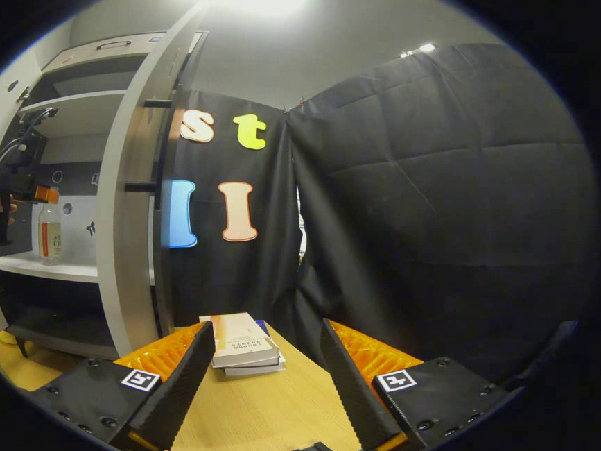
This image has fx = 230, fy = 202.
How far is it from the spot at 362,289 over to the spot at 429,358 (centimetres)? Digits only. 42.3
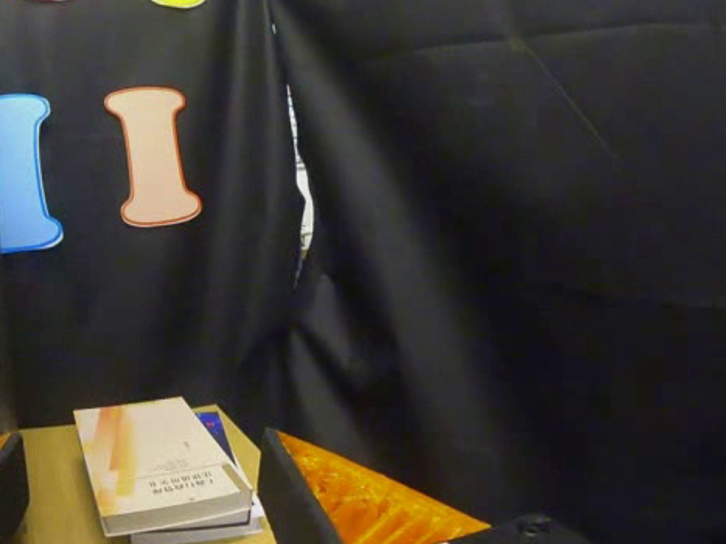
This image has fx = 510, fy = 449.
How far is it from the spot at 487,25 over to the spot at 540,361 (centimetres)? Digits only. 56.6
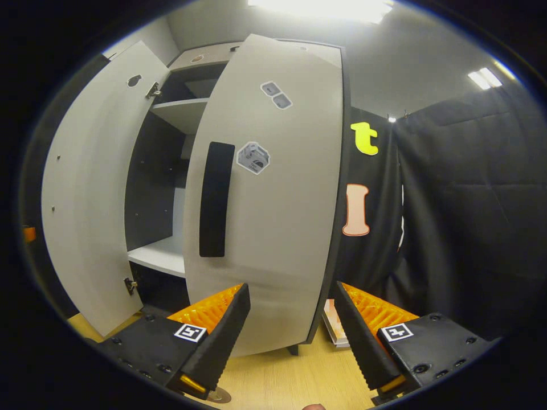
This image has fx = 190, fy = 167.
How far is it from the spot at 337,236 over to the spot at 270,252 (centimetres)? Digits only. 12.9
